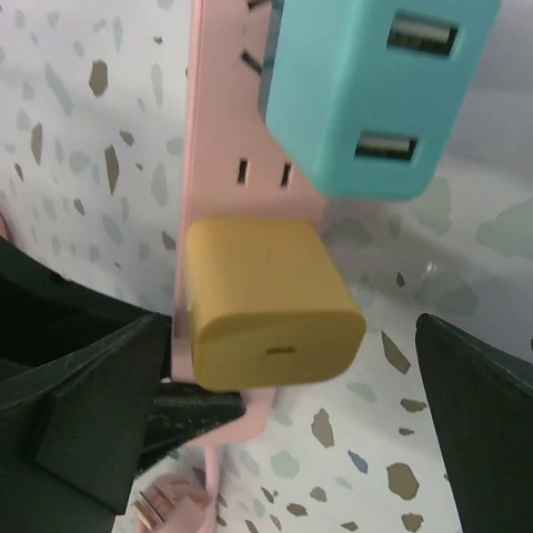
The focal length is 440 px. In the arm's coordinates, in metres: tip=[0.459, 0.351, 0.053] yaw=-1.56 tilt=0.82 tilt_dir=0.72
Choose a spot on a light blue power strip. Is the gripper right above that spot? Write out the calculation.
Light blue power strip: pixel (366, 78)
Going straight down, the gripper lands at: (339, 297)
Gap right in the picture ≈ 0.047 m
Gap up in the picture ≈ 0.069 m
Picture right, in the arm's axes = (cos(yaw), sin(yaw)) = (cos(-1.56), sin(-1.56)) = (0.011, -1.000)
Picture up, in the arm's axes = (-sin(yaw), cos(yaw)) = (1.000, 0.011)
Move = gap right · picture right + gap up · picture up = 0.047 · (0.011, -1.000) + 0.069 · (1.000, 0.011) = (0.070, -0.046) m
Target = tip + move = (0.459, 0.351) + (0.070, -0.046) = (0.529, 0.305) m
Length of the move = √(0.070² + (-0.046)²) = 0.084 m
Lined up (within 0.02 m)? 0.084 ≥ 0.02, so no
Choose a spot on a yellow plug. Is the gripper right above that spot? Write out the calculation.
Yellow plug: pixel (275, 317)
Going straight down, the gripper lands at: (339, 297)
Gap right in the picture ≈ 0.024 m (measured in the arm's xy plane; from this camera angle, the point appears left of the landing spot)
Gap up in the picture ≈ 0.022 m (measured in the arm's xy plane; from this camera angle, the point appears below the landing spot)
Picture right, in the arm's axes = (cos(yaw), sin(yaw)) = (cos(-1.56), sin(-1.56)) = (0.011, -1.000)
Picture up, in the arm's axes = (-sin(yaw), cos(yaw)) = (1.000, 0.011)
Move = gap right · picture right + gap up · picture up = 0.024 · (0.011, -1.000) + 0.022 · (1.000, 0.011) = (0.022, -0.024) m
Target = tip + move = (0.459, 0.351) + (0.022, -0.024) = (0.481, 0.327) m
Length of the move = √(0.022² + (-0.024)²) = 0.033 m
Lined up (within 0.02 m)? 0.033 ≥ 0.02, so no
